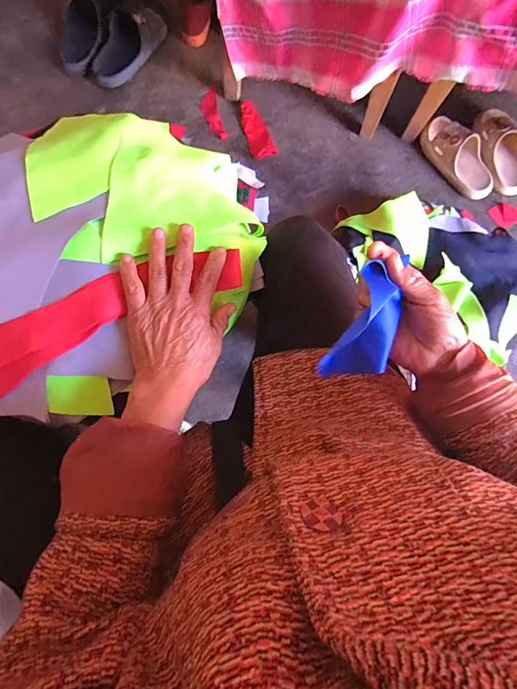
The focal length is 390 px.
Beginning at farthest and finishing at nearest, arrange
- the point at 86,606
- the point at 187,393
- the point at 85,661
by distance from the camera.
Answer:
the point at 187,393 > the point at 86,606 > the point at 85,661

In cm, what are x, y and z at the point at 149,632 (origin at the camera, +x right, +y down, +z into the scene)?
(-6.9, 18.2, 24.7)

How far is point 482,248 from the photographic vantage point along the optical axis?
0.833 meters

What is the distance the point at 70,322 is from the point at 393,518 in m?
0.319

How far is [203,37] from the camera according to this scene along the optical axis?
0.979m

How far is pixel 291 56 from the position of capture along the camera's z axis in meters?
0.780

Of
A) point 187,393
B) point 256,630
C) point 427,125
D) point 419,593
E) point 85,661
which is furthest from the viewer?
point 427,125

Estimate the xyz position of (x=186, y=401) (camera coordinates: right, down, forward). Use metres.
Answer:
(-0.066, 0.052, 0.356)

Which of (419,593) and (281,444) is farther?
(281,444)

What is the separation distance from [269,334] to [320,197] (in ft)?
1.991

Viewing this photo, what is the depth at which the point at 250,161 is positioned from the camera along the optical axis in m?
0.948

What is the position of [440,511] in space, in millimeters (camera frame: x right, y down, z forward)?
(112, 102, 240)

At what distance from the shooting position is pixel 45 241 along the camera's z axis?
1.241ft

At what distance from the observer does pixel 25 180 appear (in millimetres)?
392

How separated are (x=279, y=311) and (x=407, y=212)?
540 millimetres

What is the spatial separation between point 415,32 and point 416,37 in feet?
0.034

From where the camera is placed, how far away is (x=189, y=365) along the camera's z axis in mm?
364

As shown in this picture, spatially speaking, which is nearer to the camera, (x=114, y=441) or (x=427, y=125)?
(x=114, y=441)

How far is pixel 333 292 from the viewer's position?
446mm

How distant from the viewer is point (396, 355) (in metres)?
0.375

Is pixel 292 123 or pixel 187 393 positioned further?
pixel 292 123

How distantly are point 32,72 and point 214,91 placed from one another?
0.483m

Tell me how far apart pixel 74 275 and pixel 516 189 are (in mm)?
1008
